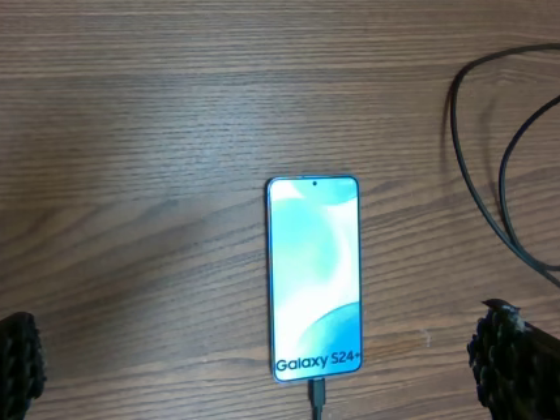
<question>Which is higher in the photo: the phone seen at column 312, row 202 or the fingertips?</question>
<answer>The phone seen at column 312, row 202</answer>
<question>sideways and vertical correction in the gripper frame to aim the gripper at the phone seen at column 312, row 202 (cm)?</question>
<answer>5.2 centimetres right and 8.4 centimetres down</answer>
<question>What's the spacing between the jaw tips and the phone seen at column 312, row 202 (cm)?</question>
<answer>Approximately 24.0 centimetres</answer>
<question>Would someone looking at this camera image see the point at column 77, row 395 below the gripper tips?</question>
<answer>Yes</answer>
